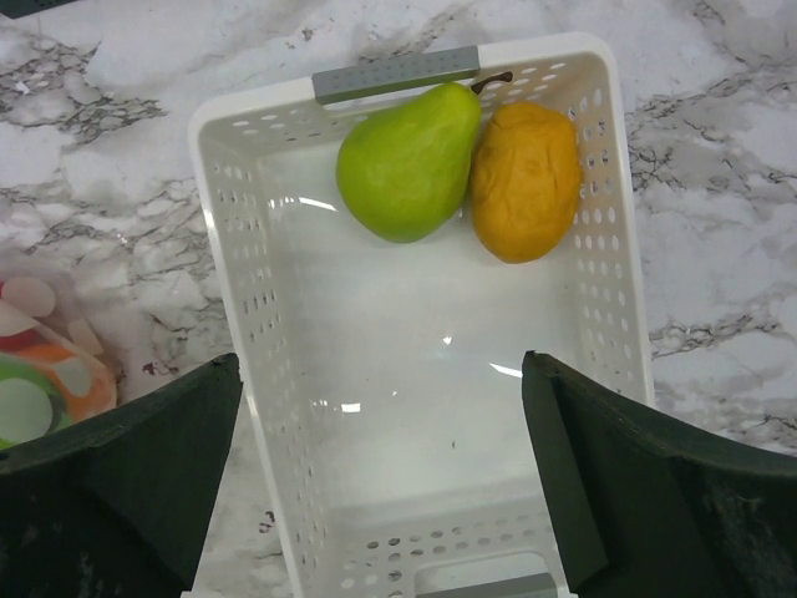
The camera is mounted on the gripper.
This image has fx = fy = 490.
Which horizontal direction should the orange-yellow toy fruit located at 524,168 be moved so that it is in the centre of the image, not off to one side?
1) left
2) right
1) left
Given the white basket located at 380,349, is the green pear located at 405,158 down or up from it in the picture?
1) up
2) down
1) up
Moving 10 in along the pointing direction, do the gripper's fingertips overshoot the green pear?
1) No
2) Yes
2) Yes
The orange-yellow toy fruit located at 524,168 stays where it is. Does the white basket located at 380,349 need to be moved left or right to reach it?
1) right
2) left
1) right
